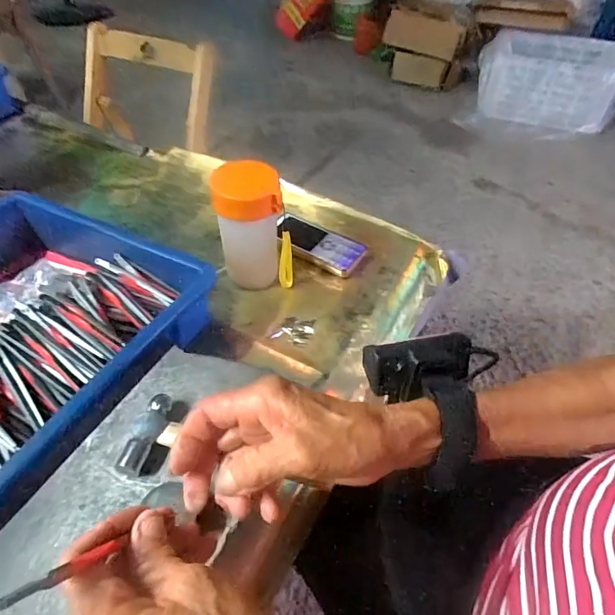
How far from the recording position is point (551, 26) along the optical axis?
2014 millimetres

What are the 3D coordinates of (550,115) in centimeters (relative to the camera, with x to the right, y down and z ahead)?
(96.4, -76.2, 185.2)

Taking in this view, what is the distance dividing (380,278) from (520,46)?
1.941 m

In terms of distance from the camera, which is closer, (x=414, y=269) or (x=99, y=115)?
(x=414, y=269)

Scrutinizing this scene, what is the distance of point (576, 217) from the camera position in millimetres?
1531

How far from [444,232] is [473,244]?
0.335 feet

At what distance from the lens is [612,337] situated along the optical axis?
3.845 ft

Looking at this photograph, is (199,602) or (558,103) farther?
(558,103)

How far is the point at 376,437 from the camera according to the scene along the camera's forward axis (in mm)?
244

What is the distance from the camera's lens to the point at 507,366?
1.145 metres

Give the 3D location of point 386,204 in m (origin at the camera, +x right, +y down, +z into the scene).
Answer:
(0.294, -0.383, 1.733)

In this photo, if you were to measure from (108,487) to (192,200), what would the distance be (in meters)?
0.426

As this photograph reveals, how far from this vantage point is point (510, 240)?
4.659ft

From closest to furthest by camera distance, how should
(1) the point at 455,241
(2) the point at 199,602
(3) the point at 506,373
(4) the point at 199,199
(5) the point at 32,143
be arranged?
(2) the point at 199,602
(4) the point at 199,199
(5) the point at 32,143
(3) the point at 506,373
(1) the point at 455,241

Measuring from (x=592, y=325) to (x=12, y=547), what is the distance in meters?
1.301

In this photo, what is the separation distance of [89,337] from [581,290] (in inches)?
50.87

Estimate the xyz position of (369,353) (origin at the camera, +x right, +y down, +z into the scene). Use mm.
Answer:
(41, 31, 313)

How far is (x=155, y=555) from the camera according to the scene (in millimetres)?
218

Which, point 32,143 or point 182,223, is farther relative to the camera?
point 32,143

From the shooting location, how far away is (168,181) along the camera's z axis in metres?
0.678

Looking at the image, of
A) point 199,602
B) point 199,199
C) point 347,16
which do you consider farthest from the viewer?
point 347,16

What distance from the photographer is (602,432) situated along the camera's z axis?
0.947 feet
